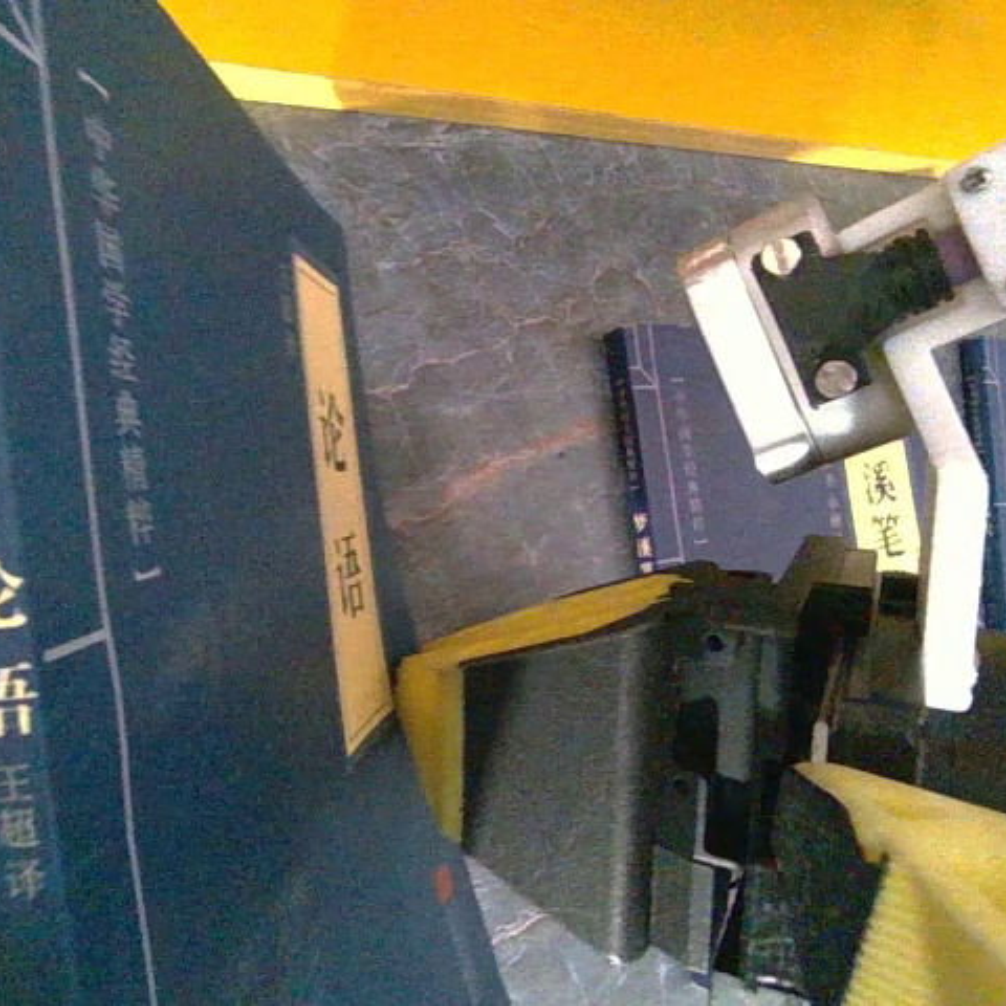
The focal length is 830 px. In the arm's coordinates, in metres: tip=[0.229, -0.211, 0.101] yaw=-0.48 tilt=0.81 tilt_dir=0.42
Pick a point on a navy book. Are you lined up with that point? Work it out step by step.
Navy book: pixel (89, 703)
Going straight down, the gripper lands at: (216, 730)
Offset right in the picture ≈ -0.041 m
Offset up in the picture ≈ 0.015 m
Picture right, in the arm's axes = (cos(yaw), sin(yaw)) = (cos(-0.48), sin(-0.48)) = (0.887, -0.462)
Picture up, in the arm's axes = (-sin(yaw), cos(yaw)) = (0.462, 0.887)
Move = offset right × picture right + offset up × picture up = -0.041 × (0.887, -0.462) + 0.015 × (0.462, 0.887) = (-0.029, 0.032) m
Goal = tip + move = (0.229, -0.211) + (-0.029, 0.032) = (0.200, -0.179) m
Length of the move = √((-0.029)² + 0.032²) = 0.043 m
Lined up (within 0.02 m)? 0.043 ≥ 0.02, so no
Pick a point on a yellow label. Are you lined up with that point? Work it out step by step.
Yellow label: pixel (875, 472)
Going straight down, the gripper lands at: (216, 730)
Offset right in the picture ≈ 0.212 m
Offset up in the picture ≈ 0.070 m
Picture right, in the arm's axes = (cos(yaw), sin(yaw)) = (cos(-0.48), sin(-0.48)) = (0.887, -0.462)
Picture up, in the arm's axes = (-sin(yaw), cos(yaw)) = (0.462, 0.887)
Move = offset right × picture right + offset up × picture up = 0.212 × (0.887, -0.462) + 0.070 × (0.462, 0.887) = (0.220, -0.036) m
Goal = tip + move = (0.229, -0.211) + (0.220, -0.036) = (0.449, -0.247) m
Length of the move = √(0.220² + (-0.036)²) = 0.223 m
Lined up (within 0.02 m)? 0.223 ≥ 0.02, so no
